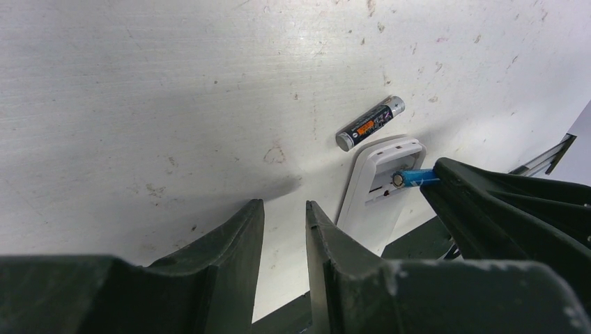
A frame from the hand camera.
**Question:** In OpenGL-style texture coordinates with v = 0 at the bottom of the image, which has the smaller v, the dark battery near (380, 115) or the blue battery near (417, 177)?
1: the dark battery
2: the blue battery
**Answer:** 2

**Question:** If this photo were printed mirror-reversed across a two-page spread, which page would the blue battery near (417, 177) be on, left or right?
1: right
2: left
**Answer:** 2

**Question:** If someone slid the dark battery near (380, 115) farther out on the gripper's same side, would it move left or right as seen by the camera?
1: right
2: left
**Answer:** 1

